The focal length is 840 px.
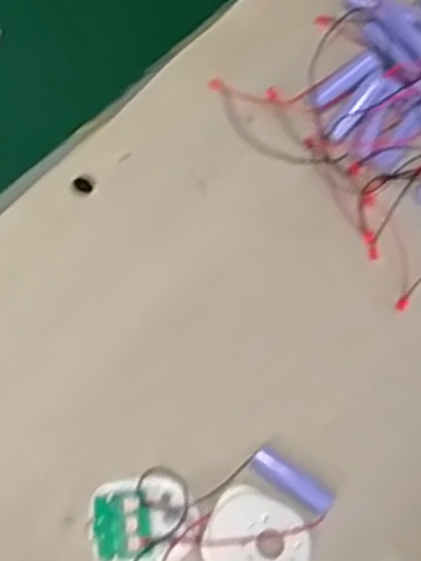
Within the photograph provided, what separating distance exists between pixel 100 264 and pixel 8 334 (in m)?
0.072

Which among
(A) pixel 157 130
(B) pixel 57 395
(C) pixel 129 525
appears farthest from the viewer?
(A) pixel 157 130

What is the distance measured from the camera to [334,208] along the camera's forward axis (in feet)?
1.751

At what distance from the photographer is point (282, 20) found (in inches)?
23.00

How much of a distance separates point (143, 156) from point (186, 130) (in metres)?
0.033

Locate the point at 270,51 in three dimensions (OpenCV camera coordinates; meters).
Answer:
(0.041, -0.155, 0.580)

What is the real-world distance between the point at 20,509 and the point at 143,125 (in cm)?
24.8

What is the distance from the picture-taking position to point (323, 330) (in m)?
0.526

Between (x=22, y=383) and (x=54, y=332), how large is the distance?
3.7 centimetres

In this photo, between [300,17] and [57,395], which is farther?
[300,17]

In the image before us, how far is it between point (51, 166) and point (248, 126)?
0.131 m

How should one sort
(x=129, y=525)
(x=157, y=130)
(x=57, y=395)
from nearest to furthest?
(x=129, y=525)
(x=57, y=395)
(x=157, y=130)

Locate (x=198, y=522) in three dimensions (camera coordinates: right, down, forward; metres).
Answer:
(-0.006, 0.132, 0.453)

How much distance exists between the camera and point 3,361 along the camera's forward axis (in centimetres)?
48.5

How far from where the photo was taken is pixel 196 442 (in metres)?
0.494

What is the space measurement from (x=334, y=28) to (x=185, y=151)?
0.474ft

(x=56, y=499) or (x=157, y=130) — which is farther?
(x=157, y=130)

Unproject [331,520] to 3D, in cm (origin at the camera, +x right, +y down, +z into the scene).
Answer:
(6.8, 13.5, 46.9)

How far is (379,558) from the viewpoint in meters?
0.463

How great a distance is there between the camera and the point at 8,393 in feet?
1.573

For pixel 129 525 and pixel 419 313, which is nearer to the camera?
pixel 129 525

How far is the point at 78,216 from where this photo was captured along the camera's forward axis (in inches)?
20.75

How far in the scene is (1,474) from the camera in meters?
0.459
